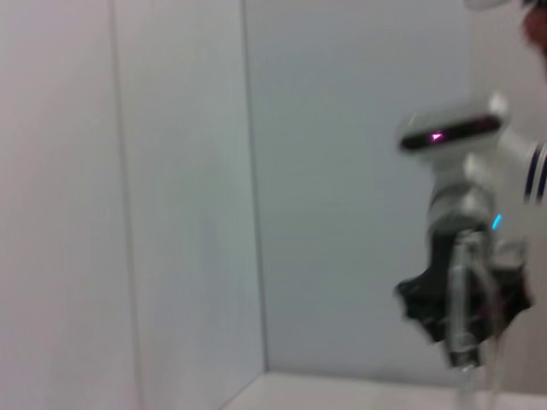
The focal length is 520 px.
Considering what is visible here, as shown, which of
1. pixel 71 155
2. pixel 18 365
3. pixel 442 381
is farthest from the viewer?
pixel 442 381

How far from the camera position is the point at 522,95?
1.71 meters

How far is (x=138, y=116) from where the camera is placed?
26.07 inches

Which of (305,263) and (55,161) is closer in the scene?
(55,161)

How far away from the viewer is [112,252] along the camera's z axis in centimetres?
60.3

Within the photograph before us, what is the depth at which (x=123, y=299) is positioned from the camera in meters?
0.62

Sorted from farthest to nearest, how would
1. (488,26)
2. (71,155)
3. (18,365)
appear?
(488,26) → (71,155) → (18,365)

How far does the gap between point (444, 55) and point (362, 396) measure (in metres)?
0.58

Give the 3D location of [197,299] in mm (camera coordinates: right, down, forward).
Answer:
(-105, 138, 784)

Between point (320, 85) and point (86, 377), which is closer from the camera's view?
point (86, 377)

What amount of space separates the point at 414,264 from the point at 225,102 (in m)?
0.43

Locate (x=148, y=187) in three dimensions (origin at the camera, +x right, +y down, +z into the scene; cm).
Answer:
(-15.5, -2.6, 67.5)

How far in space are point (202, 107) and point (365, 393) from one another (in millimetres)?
545

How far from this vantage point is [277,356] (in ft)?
3.31

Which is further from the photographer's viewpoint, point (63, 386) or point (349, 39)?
point (349, 39)

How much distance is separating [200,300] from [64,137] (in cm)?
34.3

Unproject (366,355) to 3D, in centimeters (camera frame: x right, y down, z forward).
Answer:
(17.9, 27.0, 95.2)

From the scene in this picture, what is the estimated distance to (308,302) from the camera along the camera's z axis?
982 mm

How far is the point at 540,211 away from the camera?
1697mm

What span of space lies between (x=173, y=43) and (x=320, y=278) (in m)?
0.49

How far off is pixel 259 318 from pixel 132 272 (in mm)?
411

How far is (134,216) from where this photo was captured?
2.121 feet

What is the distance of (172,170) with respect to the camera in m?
0.73
